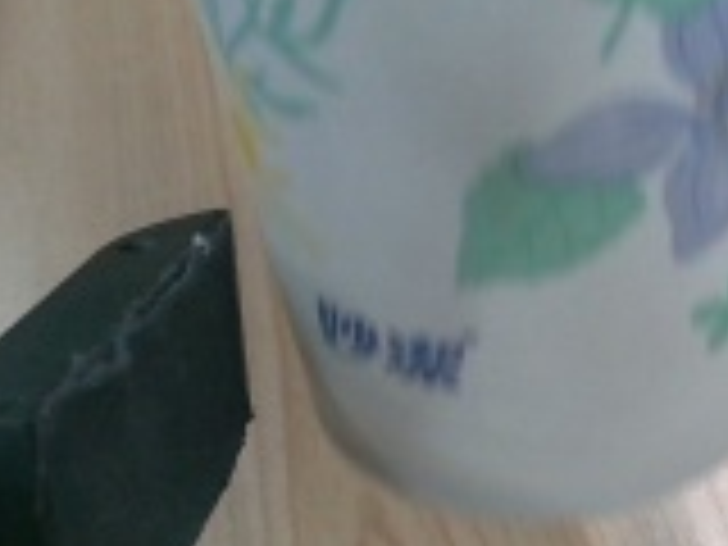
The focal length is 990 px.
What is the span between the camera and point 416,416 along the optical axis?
3.73 inches

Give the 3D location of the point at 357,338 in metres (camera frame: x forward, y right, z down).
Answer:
(0.093, 0.000, 0.006)

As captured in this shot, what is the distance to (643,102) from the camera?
0.073 meters

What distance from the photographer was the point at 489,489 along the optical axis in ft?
0.319

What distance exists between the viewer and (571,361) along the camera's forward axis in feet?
0.284

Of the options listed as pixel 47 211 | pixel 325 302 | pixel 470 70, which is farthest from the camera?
pixel 47 211

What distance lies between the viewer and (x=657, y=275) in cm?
8.2

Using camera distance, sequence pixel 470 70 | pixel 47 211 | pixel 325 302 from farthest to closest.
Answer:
pixel 47 211
pixel 325 302
pixel 470 70

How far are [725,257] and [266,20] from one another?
4.3 centimetres

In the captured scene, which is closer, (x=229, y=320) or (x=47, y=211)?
(x=229, y=320)

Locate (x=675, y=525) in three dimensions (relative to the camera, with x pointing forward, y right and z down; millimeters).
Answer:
(159, 51, 42)

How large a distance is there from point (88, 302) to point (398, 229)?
0.083 ft

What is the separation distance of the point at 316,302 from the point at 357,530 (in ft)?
0.276

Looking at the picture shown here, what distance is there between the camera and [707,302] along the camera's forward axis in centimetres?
8.5

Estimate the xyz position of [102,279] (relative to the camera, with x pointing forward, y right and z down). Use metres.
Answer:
(0.089, -0.021, 0.000)

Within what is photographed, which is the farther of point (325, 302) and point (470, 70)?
point (325, 302)

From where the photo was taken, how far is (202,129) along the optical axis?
21.4 centimetres

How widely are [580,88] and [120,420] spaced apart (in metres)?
0.042

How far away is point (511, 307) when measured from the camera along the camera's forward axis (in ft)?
0.275

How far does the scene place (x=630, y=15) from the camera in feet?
0.225

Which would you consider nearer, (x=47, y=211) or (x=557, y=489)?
(x=557, y=489)

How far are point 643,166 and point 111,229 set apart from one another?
0.482 feet
